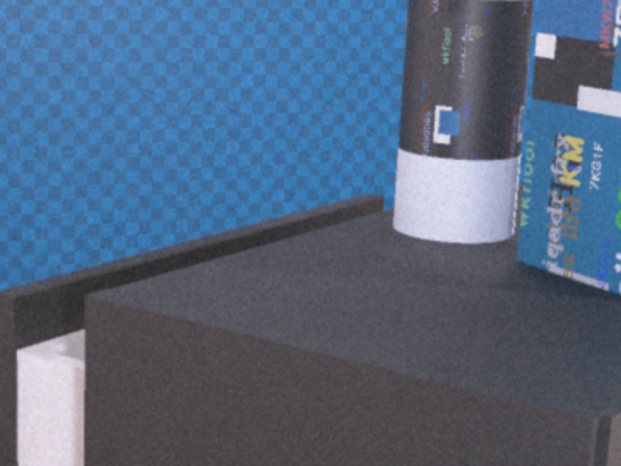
Depth to the point at (x=345, y=210), please. I need it in centimeters. No need to be exact. 82
Find the depth of the point at (x=118, y=434). I need it in centimeters. No need to be exact. 55
How much distance lies between the point at (x=523, y=0) and the point at (x=494, y=6), point to point (centimeters)? No need to be exact. 2
For the log: distance between the point at (x=345, y=210) and the point at (x=441, y=28) (centimeters)? No need to be exact. 19
How far back from the lens is the point at (x=87, y=317) (centimeters)? No need to be exact. 55
Guess how far the point at (x=565, y=288) is from the lens. I need it in centimeters. No need to be exact. 60
What depth would a depth sensor at the camera report for the point at (x=441, y=28) (centimeters)? No need to be exact. 65
